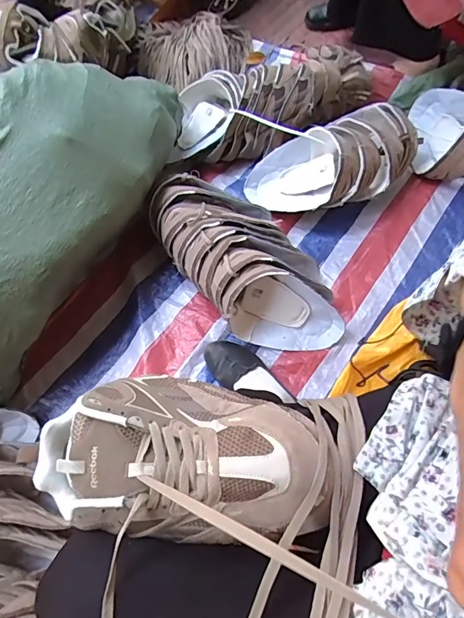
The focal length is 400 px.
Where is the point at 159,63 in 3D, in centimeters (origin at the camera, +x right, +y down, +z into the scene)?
(-19.2, -65.0, 106.2)

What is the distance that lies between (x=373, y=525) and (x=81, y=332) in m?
0.709

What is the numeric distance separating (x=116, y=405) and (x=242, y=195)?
74.7 centimetres

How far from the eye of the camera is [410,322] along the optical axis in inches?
14.10

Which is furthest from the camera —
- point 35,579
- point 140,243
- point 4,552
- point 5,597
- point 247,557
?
point 140,243

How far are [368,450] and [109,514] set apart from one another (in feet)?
0.749

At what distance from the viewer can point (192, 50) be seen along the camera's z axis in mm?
1067

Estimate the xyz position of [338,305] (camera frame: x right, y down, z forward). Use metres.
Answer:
(0.234, -0.007, 0.904)

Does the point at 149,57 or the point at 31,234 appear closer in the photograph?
the point at 31,234

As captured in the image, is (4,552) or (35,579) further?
(4,552)

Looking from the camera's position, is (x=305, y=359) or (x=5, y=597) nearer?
(x=5, y=597)

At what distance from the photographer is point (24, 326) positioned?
2.254 feet

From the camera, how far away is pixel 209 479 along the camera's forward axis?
33.4 cm

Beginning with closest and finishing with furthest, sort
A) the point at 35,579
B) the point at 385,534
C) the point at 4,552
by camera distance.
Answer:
1. the point at 385,534
2. the point at 35,579
3. the point at 4,552

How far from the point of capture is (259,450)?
0.334 metres

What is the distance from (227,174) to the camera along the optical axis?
104.7cm

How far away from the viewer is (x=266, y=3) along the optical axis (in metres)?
1.301

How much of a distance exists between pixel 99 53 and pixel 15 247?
20.95 inches

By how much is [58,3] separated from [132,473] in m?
1.034

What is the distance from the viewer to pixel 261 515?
0.339m

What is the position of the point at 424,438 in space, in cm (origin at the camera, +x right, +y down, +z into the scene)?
(17.0, 11.5, 36.7)

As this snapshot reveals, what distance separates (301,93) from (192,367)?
687mm

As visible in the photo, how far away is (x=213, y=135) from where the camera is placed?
1.000 meters
